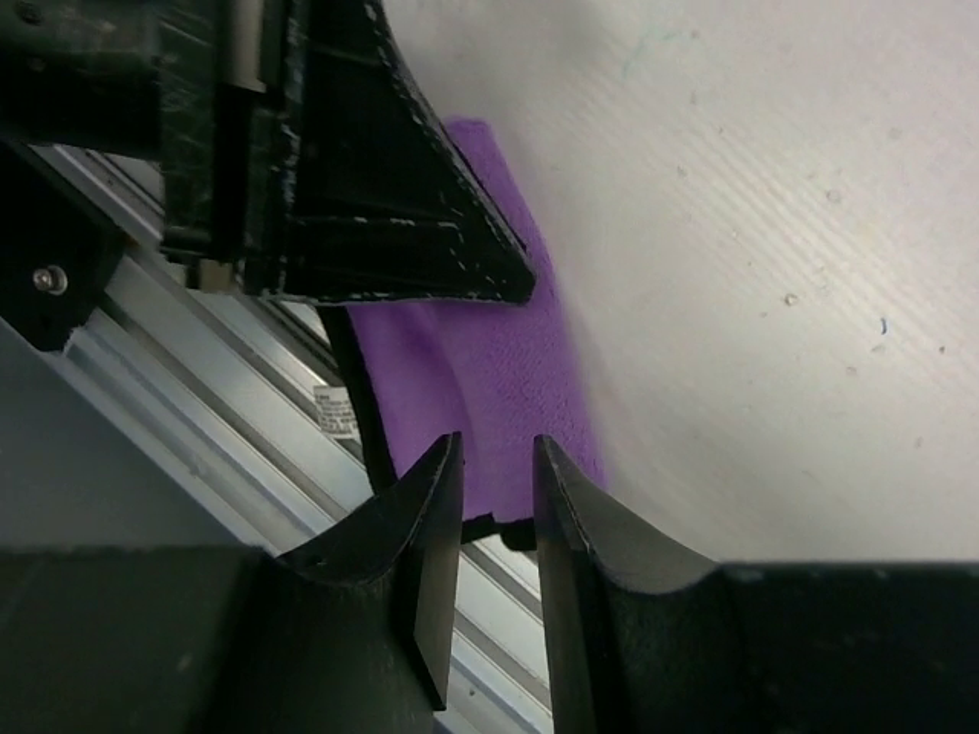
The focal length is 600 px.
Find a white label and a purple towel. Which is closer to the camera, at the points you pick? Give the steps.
White label: at (334, 412), depth ≈ 24.4 cm
Purple towel: at (484, 370), depth ≈ 21.5 cm
Depths: 21.5 < 24.4
Closer to the camera: purple towel
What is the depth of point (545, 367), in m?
0.216
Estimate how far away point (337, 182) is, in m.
0.154
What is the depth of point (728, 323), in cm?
21.1
